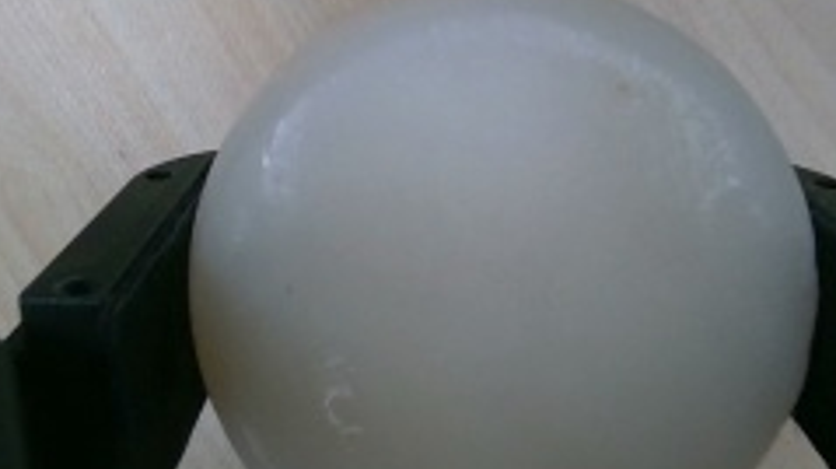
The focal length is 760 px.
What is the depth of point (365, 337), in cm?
7.4
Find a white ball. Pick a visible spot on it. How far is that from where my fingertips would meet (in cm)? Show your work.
Where the fingertips would meet: at (464, 201), depth ~ 11.2 cm
White ball: at (505, 278), depth ~ 7.2 cm
Forward = object depth - fingertip depth = 7.2 - 11.2 = -4.0 cm
Right of the fingertips ~ 0.1 cm
Down from the fingertips ~ 0.4 cm
Straight-line distance = sqrt(forward**2 + right**2 + down**2) = sqrt((-4.0)**2 + 0.1**2 + 0.4**2) = 4.0 cm
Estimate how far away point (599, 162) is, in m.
0.072
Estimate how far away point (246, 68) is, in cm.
15.7
